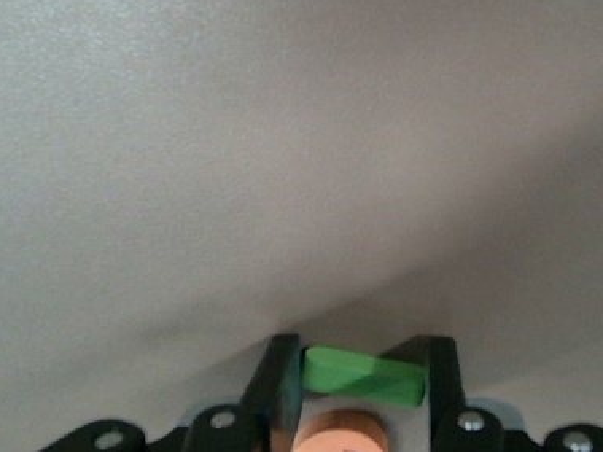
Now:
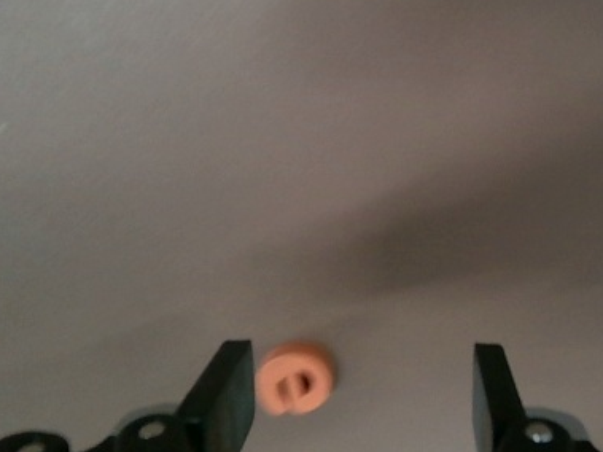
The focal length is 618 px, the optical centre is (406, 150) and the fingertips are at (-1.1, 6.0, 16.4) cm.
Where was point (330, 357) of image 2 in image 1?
[383, 433]
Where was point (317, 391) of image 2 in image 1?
out of view
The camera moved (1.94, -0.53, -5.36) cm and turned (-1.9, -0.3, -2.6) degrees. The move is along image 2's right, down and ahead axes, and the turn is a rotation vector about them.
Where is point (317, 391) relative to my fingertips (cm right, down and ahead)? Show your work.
Match in image 1: out of view, so can't triangulate
Estimated depth ≈ 21.6 cm
Right of the camera = (x − centre x) × depth / focal length = (317 − 406) × 21.6 / 618 = -3.1 cm
Down from the camera = (y − centre y) × depth / focal length = (391 − 150) × 21.6 / 618 = 8.4 cm
Offset = (right, down, depth) − fingertips = (-3.1, 8.4, 21.6) − (-1.1, 6.0, 16.4) = (-2.0, 2.4, 5.2) cm
If I closed now, would that point be between the fingertips? no
